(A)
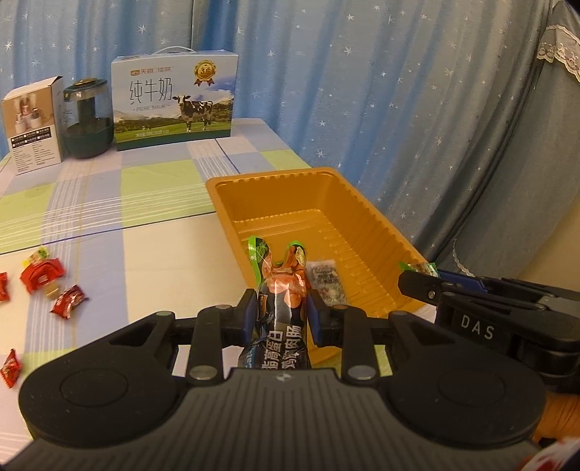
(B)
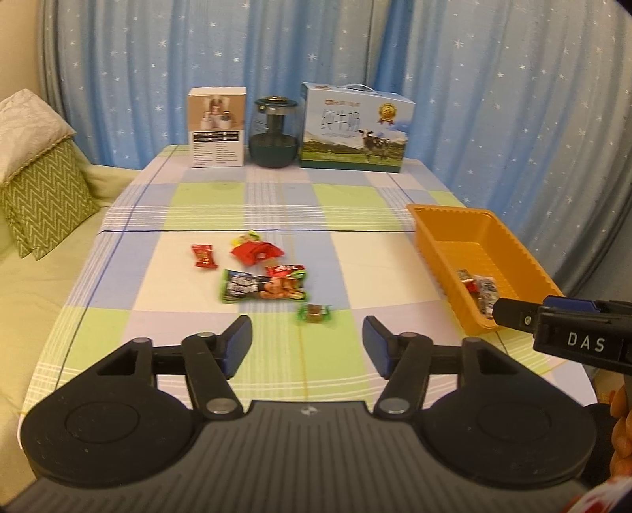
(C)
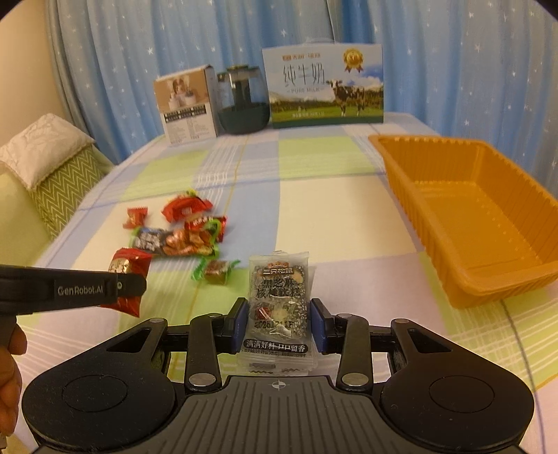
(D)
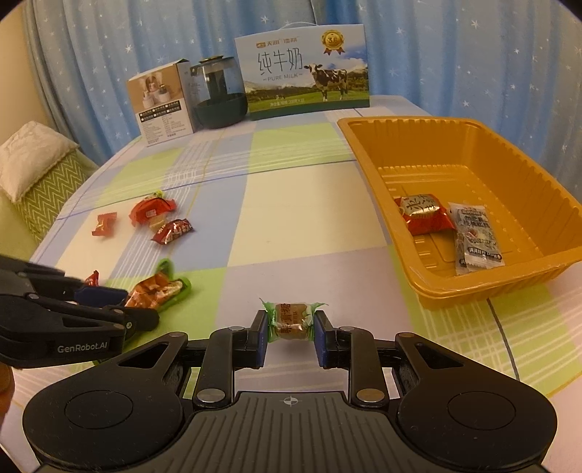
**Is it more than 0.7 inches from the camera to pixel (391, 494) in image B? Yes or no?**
yes

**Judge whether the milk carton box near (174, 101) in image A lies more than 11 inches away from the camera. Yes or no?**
yes

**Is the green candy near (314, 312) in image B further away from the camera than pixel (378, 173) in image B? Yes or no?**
no

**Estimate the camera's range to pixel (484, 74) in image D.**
19.8 inches

